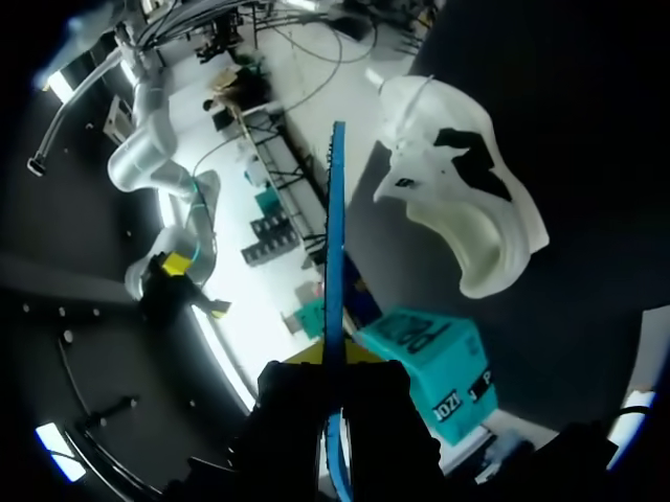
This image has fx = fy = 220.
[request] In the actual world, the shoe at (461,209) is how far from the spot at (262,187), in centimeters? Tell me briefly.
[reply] Just about 326 centimeters.
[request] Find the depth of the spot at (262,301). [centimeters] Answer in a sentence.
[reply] It's 297 centimeters away.
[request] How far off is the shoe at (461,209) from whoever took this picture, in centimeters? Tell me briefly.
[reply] About 19 centimeters from the camera.
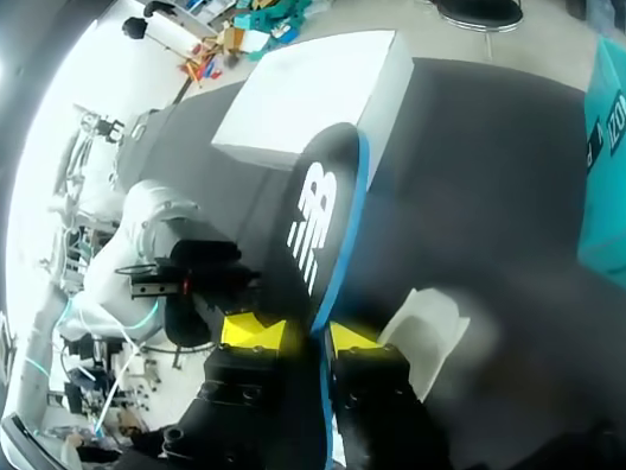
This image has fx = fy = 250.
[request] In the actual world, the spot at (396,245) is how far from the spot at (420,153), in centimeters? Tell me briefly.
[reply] Just about 15 centimeters.
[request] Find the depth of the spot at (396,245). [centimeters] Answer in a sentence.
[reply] It's 34 centimeters away.
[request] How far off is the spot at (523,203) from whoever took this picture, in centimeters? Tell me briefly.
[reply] About 25 centimeters from the camera.
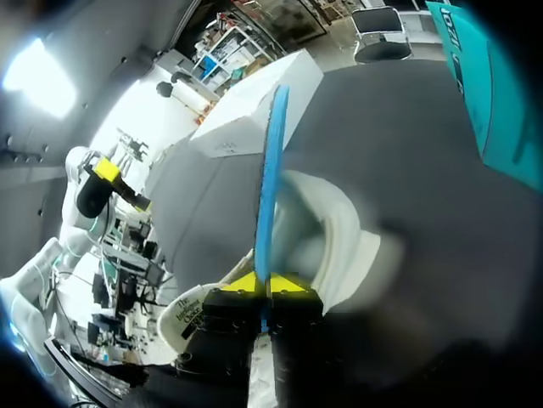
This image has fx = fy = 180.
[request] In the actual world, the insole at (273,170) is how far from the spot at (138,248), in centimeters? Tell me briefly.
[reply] Just about 377 centimeters.
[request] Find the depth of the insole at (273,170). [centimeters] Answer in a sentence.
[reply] It's 9 centimeters away.
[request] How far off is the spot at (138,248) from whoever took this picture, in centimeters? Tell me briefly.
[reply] About 280 centimeters from the camera.
